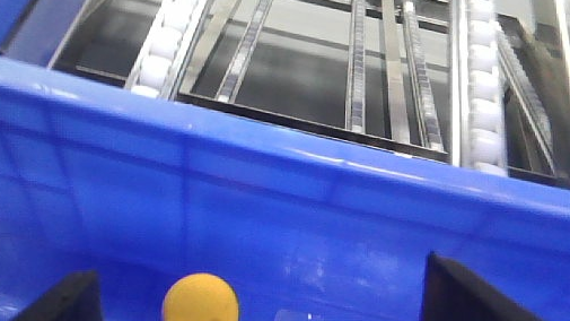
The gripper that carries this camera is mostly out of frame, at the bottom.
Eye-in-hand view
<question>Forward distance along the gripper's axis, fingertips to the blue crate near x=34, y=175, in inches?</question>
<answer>It's 7.0 inches.</answer>
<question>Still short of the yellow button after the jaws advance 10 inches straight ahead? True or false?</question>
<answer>false</answer>
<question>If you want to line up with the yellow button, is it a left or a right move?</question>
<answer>I'm going with left.</answer>
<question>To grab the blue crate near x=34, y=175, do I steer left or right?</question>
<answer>I'm going with left.</answer>
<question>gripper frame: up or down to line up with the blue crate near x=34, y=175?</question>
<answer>You'd move down.</answer>
